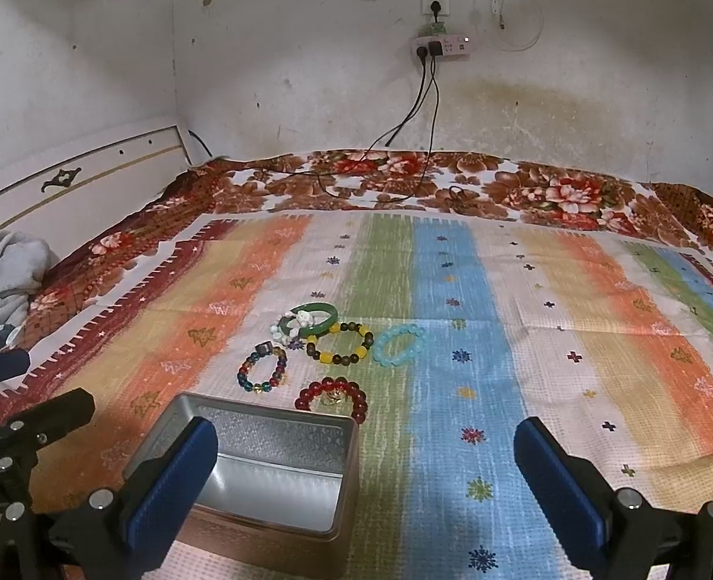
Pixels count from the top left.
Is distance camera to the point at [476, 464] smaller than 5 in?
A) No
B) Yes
A
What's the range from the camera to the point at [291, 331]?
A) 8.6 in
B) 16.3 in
B
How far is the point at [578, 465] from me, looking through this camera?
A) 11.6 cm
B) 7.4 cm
B
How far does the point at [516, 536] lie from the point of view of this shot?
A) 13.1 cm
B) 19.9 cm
B
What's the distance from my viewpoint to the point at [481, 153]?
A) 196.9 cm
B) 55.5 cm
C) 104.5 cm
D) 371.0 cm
C
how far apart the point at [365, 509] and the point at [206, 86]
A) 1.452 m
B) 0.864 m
A
